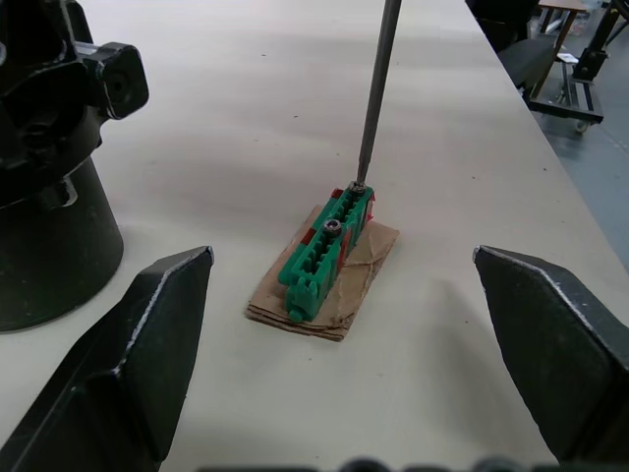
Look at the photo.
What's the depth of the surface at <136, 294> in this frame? 0.070 metres
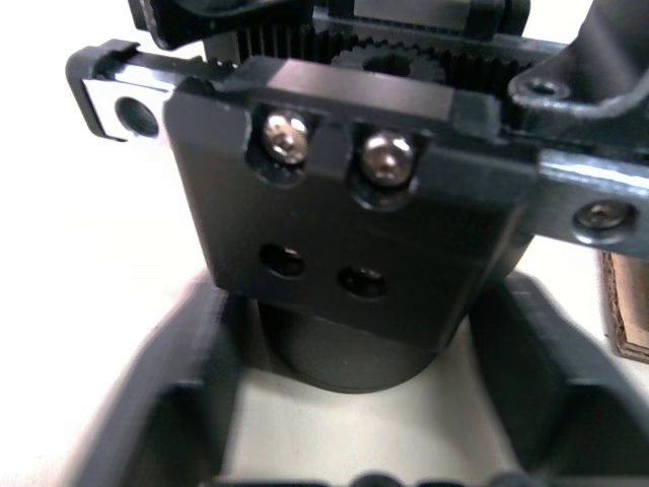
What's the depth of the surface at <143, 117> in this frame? 0.061 metres
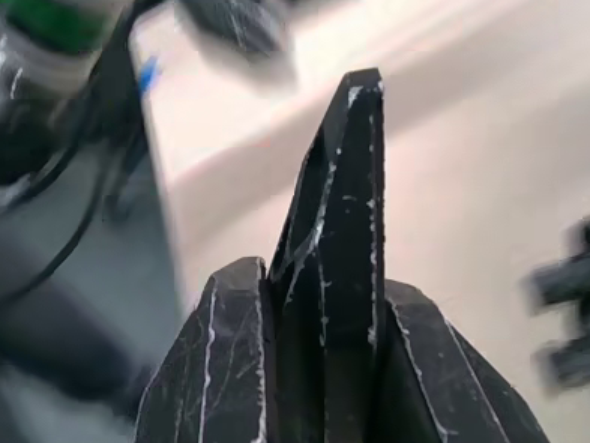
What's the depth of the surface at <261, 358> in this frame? 0.064 metres
